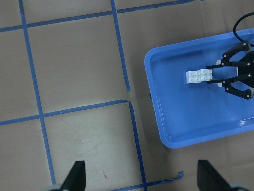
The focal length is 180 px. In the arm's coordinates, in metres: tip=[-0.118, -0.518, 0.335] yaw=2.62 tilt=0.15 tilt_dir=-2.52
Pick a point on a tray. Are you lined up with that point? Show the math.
Tray: at (190, 119)
Where the gripper would land: (126, 120)
Offset right in the image ≈ 0.180 m
Offset up in the image ≈ -0.002 m
Image right, in the arm's axes = (cos(yaw), sin(yaw)) = (cos(2.62), sin(2.62)) = (-0.867, 0.498)
Image up, in the arm's axes = (-sin(yaw), cos(yaw)) = (-0.498, -0.867)
Move = offset right × image right + offset up × image up = 0.180 × (-0.867, 0.498) + (-0.002) × (-0.498, -0.867) = (-0.155, 0.091) m
Target = tip + move = (-0.118, -0.518) + (-0.155, 0.091) = (-0.273, -0.427) m
Length of the move = √((-0.155)² + 0.091²) = 0.180 m
Lined up (within 0.02 m)? 0.180 ≥ 0.02, so no
